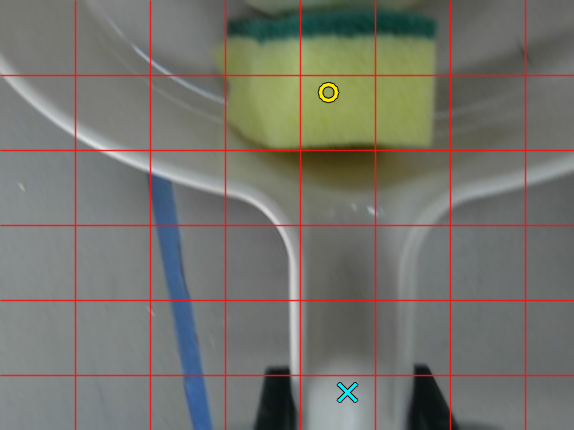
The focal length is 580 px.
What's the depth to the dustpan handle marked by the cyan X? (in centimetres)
approximately 15.1 cm

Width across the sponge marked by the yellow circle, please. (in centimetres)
approximately 3.6 cm

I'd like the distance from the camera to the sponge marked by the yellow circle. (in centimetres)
approximately 15.4 cm

